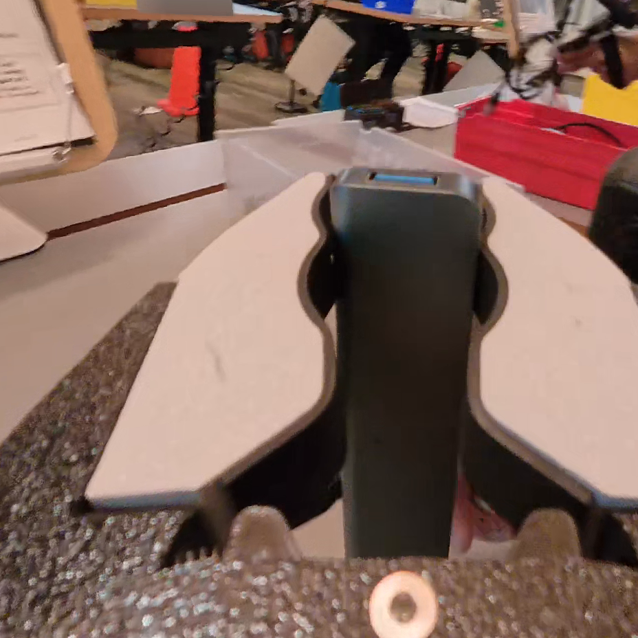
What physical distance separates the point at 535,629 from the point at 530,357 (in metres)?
0.04

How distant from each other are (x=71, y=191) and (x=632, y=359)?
0.74 m

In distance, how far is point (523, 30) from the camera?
1.10 m

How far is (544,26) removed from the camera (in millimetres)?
1206

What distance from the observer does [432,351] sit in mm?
113

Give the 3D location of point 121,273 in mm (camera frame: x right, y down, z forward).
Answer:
(-179, -51, 556)

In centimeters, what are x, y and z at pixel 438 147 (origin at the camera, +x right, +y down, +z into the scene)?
(22.3, -32.3, 96.4)

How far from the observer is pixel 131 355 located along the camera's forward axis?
0.283ft

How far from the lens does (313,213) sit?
0.11 metres

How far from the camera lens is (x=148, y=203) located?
0.70 m

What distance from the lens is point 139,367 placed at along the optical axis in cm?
8.4

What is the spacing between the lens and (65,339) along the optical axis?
470mm

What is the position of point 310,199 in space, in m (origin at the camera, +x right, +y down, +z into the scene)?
(-0.001, -0.026, 0.113)

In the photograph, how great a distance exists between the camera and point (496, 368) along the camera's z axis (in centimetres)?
7.6
